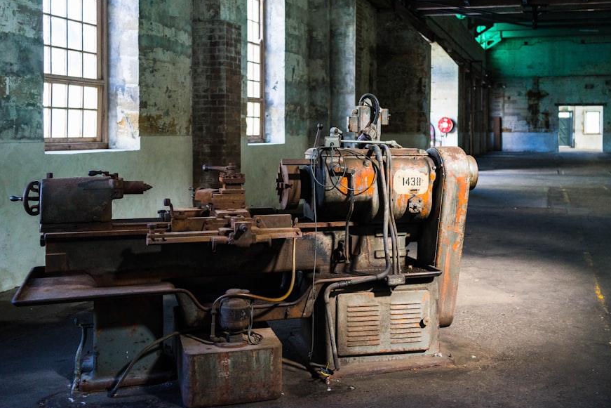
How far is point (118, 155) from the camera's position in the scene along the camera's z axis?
27.1 feet

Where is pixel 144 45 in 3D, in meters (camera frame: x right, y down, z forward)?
(-2.06, -2.02, 8.66)

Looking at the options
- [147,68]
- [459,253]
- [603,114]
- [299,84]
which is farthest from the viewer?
[603,114]

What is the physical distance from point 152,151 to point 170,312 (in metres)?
3.80

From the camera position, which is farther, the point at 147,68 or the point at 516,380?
the point at 147,68

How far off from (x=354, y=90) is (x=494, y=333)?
10038 mm

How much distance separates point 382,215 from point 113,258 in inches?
67.2

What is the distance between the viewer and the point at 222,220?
4.01 m

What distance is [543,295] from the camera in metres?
6.23

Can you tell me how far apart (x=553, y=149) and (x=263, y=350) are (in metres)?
36.2

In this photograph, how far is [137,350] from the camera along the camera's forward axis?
3.96 m

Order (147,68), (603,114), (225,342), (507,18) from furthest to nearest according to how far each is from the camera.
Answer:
(603,114) > (507,18) > (147,68) > (225,342)

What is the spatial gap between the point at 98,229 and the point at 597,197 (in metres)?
12.4

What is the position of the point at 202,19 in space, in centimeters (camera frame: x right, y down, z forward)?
(-148, -266, 977)

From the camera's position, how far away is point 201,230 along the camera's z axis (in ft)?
13.1

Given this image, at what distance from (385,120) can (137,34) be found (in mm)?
4826

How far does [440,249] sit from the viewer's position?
14.8 feet

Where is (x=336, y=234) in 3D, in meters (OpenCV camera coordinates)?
(0.20, 0.20, 4.42)

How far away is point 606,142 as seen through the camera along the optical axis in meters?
36.2

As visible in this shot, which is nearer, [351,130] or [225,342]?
[225,342]

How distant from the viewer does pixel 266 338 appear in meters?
3.91

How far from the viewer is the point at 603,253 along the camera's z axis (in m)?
8.18

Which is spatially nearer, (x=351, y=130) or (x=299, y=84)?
(x=351, y=130)
